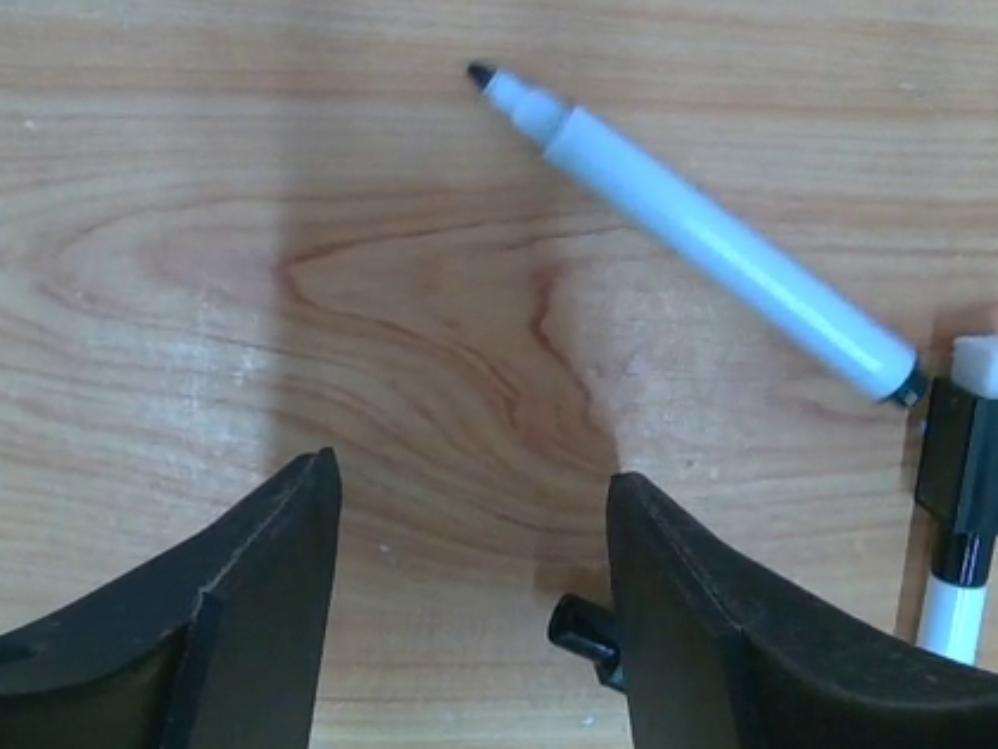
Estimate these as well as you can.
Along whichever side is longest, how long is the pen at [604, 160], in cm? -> 9.0
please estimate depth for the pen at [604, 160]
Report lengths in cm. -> 14.2
